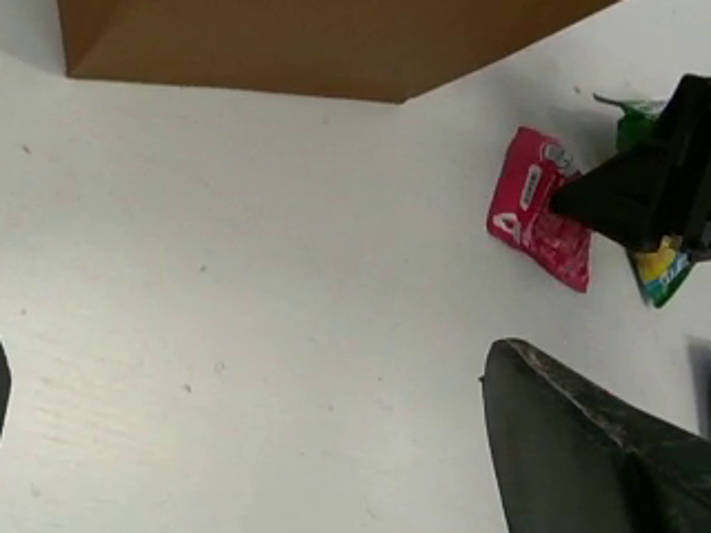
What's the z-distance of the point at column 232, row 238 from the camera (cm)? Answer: 40.7 cm
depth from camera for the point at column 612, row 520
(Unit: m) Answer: 0.096 m
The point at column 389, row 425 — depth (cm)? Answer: 45.2 cm
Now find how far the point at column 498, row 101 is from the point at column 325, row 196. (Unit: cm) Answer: 17.6 cm
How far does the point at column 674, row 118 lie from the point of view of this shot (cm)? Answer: 49.4 cm
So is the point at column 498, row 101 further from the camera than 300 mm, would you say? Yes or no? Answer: Yes
